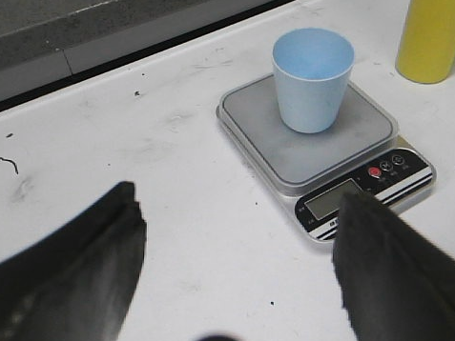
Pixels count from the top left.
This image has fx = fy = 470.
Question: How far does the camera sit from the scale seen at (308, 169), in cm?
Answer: The scale seen at (308, 169) sits about 43.4 centimeters away.

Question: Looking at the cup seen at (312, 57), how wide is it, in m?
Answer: The cup seen at (312, 57): about 0.064 meters.

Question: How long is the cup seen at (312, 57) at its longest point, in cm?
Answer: It measures roughly 10.1 centimeters.

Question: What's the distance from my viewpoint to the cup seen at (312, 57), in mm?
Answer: 460 millimeters, roughly.

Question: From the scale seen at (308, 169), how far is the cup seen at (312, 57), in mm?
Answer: Estimated: 110 millimeters.

